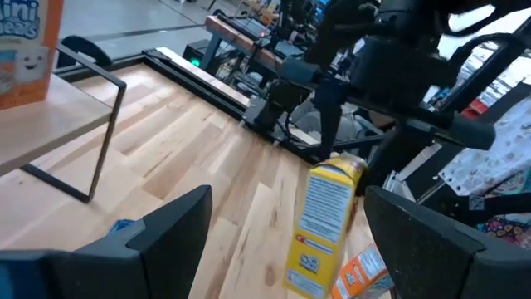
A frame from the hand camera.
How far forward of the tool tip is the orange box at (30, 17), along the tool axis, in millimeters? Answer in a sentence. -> The orange box at (30, 17) lies ahead of the gripper tips, along the gripper axis, by 107 millimeters.
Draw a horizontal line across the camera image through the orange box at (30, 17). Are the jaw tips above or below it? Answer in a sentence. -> In the camera image, the jaw tips are below the orange box at (30, 17).
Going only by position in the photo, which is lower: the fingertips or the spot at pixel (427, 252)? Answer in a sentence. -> In the photo, the spot at pixel (427, 252) appears lower than the fingertips.
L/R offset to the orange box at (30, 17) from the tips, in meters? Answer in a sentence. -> Measured left/right from the fingertips, the orange box at (30, 17) sits 0.17 meters to the left.
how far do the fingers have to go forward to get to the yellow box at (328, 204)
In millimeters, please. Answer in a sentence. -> The axial distance from the jaws to the yellow box at (328, 204) is 98 millimeters.
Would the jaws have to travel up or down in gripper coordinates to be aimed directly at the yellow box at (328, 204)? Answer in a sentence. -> To aim directly at the yellow box at (328, 204), the end effector must shift, in its own frame, down.
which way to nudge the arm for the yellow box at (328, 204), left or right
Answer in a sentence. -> For alignment with the yellow box at (328, 204), the direction of travel is right.
